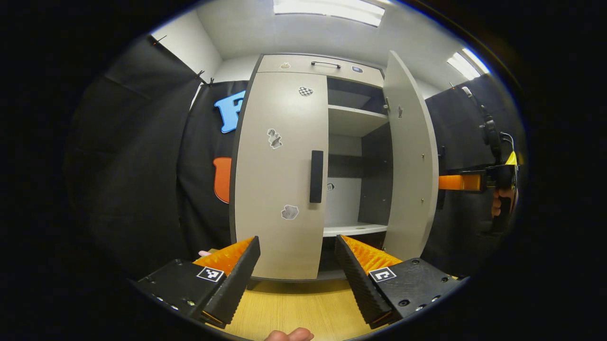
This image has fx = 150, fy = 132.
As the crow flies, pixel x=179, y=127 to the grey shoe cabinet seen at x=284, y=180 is 77.1cm.
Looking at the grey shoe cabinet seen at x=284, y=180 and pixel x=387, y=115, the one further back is pixel x=387, y=115.
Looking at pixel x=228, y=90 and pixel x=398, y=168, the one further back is pixel x=228, y=90.
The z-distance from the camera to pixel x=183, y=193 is 68.0cm.
